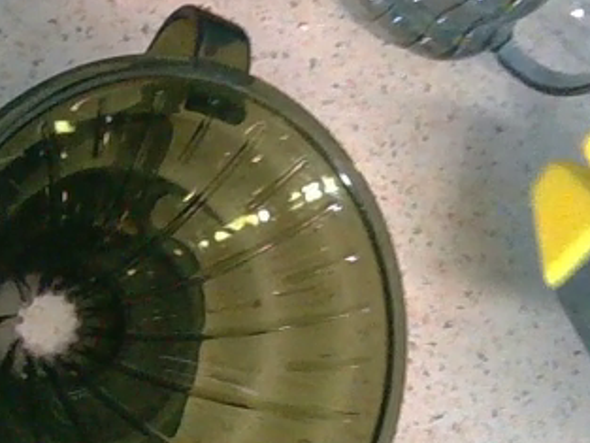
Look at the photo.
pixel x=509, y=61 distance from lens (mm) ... 293
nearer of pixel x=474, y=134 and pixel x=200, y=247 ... pixel x=200, y=247
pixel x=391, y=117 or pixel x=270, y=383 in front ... pixel x=270, y=383
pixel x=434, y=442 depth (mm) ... 285
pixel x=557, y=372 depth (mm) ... 335
